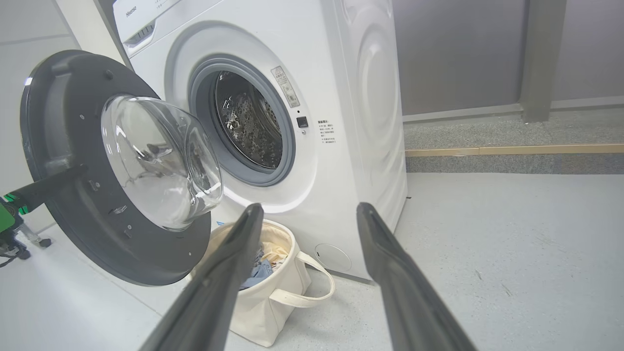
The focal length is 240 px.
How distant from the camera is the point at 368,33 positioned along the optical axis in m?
0.505

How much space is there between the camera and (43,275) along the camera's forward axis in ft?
3.663

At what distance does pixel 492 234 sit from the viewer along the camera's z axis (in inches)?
26.80

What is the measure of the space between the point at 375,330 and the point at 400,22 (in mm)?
1253

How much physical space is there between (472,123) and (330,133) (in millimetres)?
987

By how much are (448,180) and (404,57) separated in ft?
2.142

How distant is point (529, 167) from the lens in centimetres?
85.5

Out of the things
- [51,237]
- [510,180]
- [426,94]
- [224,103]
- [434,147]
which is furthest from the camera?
[51,237]

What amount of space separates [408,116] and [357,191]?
1.000m

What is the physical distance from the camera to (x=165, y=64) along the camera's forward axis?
22.75 inches

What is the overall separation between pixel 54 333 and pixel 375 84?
4.263ft

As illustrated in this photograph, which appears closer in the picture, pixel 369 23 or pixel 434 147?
pixel 369 23

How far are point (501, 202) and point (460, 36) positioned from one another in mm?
765

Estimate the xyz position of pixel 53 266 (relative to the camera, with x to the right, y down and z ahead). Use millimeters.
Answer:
(-1328, 470, 1172)

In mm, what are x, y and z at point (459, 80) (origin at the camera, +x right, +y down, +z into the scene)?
(723, -460, 1132)

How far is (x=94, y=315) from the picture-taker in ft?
2.636

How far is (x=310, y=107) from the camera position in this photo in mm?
444

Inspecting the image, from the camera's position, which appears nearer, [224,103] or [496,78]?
[224,103]

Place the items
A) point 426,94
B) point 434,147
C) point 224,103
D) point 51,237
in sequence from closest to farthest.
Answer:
point 224,103 < point 434,147 < point 426,94 < point 51,237

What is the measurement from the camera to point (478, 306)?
52.4 cm

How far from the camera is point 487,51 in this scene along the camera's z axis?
3.391 ft

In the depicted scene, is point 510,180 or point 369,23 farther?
point 510,180

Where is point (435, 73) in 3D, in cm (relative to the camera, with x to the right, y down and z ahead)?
(61.7, -50.2, 116.4)
